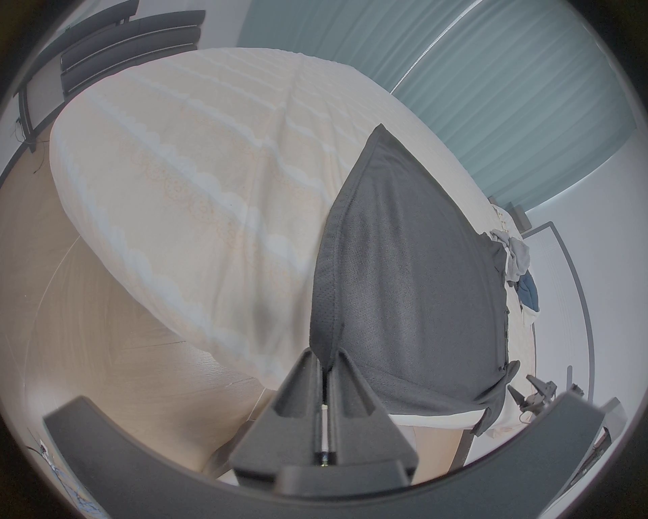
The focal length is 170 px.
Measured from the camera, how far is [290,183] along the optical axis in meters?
0.15

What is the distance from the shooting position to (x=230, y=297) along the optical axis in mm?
99

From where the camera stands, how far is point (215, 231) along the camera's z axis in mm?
105

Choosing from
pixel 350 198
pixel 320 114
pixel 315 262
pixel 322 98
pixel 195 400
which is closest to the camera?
pixel 315 262

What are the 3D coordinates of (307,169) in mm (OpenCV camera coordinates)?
(-16, -91, 165)

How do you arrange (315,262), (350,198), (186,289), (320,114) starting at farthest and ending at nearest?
(320,114), (350,198), (315,262), (186,289)

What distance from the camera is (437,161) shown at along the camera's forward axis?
481 mm

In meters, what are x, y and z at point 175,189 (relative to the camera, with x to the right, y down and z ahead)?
(-0.107, -0.051, 0.098)

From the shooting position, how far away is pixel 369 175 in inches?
8.33

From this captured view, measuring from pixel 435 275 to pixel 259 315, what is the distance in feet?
0.68

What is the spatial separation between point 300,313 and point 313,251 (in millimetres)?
47

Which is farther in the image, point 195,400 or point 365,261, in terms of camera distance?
point 195,400

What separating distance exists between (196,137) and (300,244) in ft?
0.46

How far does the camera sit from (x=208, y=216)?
0.10m

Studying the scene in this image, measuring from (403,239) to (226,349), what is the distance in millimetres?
197

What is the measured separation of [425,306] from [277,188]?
0.19m

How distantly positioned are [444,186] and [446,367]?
17.14 inches

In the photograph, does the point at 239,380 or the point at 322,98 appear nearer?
the point at 322,98

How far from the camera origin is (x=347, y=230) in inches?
5.94

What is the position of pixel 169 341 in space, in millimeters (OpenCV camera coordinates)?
(-397, 210, 335)

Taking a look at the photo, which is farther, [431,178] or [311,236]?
[431,178]

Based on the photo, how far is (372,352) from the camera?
12.3 centimetres

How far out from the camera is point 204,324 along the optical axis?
92 mm
